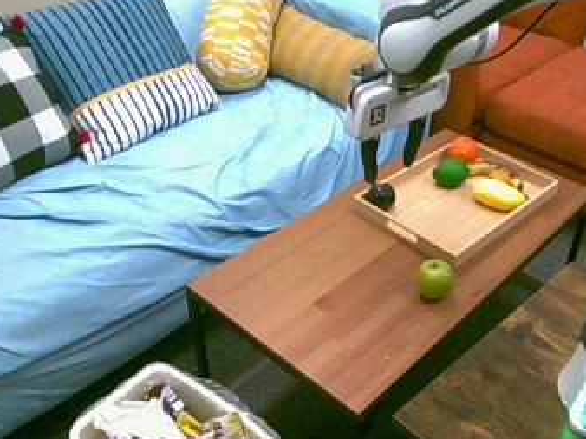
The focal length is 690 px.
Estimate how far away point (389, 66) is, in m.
0.89
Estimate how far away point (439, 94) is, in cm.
110.9
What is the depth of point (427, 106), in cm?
110.2
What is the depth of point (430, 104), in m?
1.11
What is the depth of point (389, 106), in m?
1.04
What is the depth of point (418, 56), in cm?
85.3
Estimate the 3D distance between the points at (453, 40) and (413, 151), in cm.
34.1
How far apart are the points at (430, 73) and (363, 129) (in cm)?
17.8
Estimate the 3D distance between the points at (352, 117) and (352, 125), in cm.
1.3
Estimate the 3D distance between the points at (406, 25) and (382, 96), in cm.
17.6
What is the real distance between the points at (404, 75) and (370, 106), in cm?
13.3
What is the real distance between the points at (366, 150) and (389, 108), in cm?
8.0
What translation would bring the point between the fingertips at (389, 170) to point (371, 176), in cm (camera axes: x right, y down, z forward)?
-3.1, 1.0, -3.6
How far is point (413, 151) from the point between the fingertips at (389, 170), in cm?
5.2
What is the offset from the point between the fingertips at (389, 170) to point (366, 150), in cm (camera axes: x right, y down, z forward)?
-4.1, -2.9, -6.3
